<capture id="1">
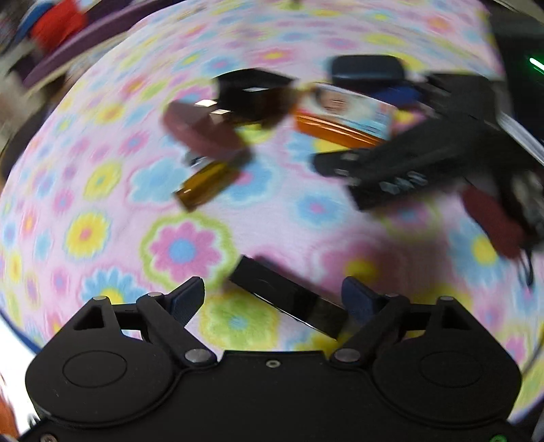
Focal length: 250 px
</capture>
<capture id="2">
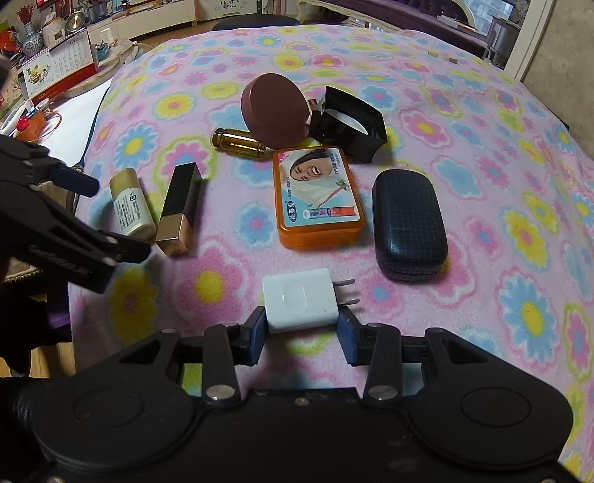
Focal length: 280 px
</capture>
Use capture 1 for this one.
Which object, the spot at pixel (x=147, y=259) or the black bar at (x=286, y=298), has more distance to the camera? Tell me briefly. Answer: the spot at pixel (x=147, y=259)
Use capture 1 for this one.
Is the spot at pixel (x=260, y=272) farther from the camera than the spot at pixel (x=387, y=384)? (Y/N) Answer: Y
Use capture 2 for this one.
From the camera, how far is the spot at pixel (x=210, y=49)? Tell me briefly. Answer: Somewhere near 16.6 in.
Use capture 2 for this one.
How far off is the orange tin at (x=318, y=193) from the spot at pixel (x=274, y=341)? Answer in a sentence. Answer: I get 3.9 in.
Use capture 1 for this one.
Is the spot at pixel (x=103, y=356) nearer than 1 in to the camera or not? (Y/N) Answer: N
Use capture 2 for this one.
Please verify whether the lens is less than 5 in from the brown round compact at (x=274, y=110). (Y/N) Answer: N
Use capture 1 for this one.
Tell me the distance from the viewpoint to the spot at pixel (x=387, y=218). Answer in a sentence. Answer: Its depth is about 7.0 in.
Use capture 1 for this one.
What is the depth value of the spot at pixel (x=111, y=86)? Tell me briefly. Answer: Estimated at 14.5 in.
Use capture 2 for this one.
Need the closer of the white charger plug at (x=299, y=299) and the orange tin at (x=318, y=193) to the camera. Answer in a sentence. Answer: The white charger plug sits closer.
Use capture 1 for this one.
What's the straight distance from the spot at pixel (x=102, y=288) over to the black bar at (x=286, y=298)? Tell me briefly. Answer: Somewhere around 6.4 in.
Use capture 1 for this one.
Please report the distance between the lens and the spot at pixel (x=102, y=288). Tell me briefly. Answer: Estimated at 7.1 in.
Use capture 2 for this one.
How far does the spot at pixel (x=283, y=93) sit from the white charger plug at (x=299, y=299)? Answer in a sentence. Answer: They're about 7.4 in apart.
